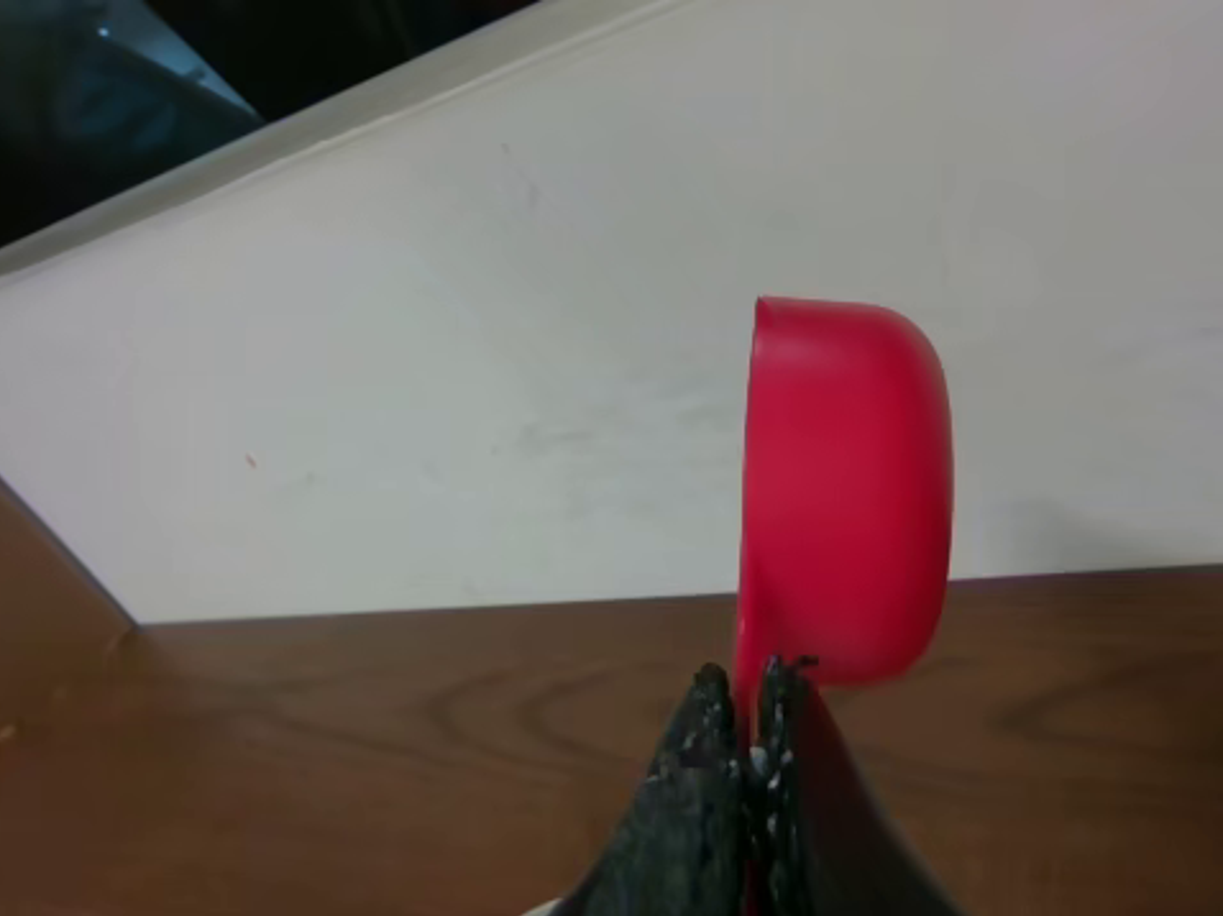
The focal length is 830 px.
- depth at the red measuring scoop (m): 0.103
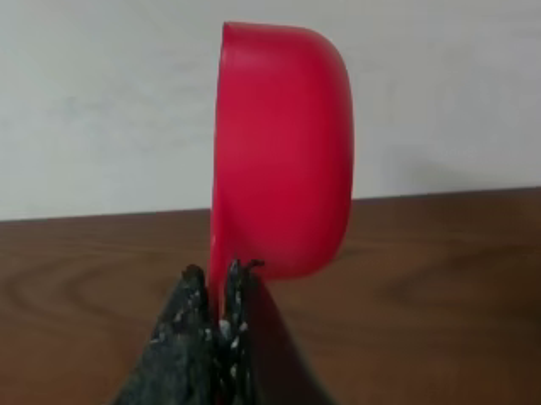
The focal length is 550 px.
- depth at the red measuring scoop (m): 0.103
